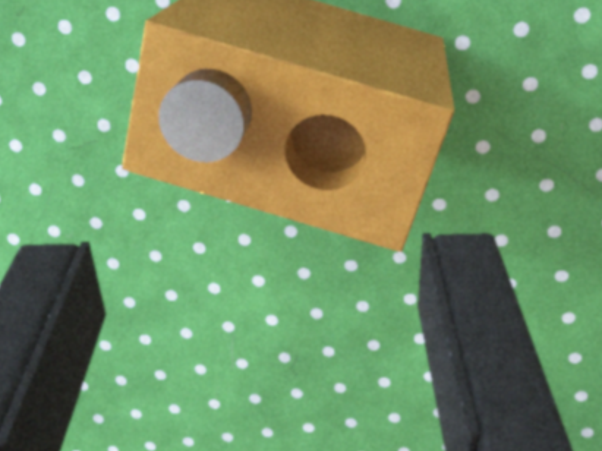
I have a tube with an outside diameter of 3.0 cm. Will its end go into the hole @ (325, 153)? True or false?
false
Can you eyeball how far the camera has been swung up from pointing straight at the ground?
about 29 degrees
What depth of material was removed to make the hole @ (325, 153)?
about 1.1 cm
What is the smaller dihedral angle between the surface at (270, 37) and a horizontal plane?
about 90 degrees
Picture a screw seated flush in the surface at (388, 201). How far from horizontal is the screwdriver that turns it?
about 90 degrees
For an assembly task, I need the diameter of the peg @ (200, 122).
about 1.9 cm
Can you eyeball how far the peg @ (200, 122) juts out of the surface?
about 1.0 cm
